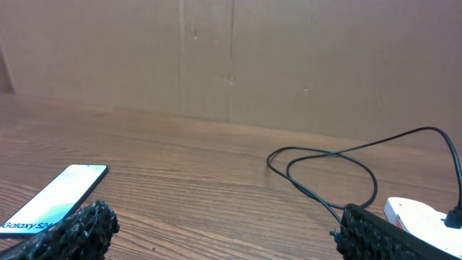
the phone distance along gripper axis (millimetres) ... 204
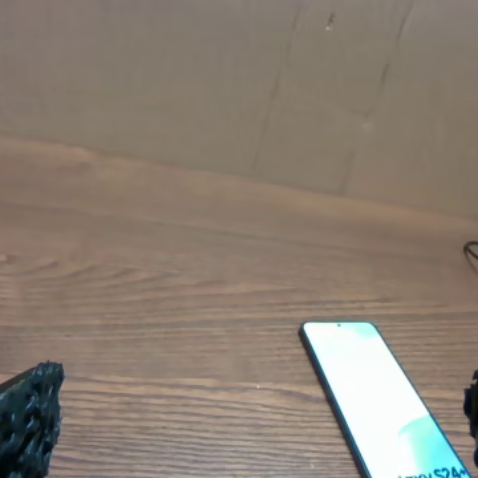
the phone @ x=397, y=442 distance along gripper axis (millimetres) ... 130
